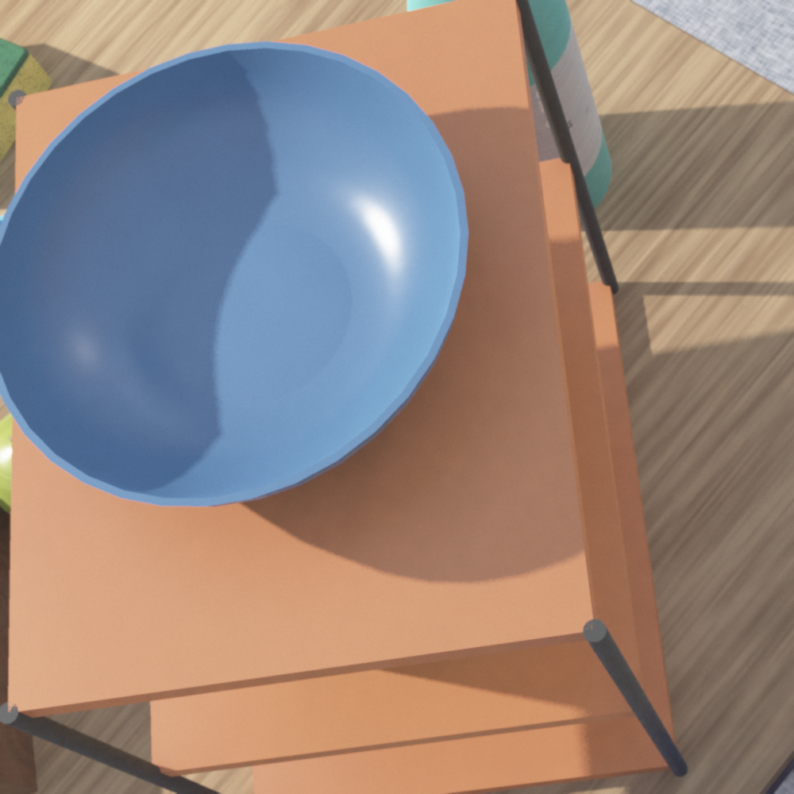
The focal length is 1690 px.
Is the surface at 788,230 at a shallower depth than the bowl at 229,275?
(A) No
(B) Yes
A
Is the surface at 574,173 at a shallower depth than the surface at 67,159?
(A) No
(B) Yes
A
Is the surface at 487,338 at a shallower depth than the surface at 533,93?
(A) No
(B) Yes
B
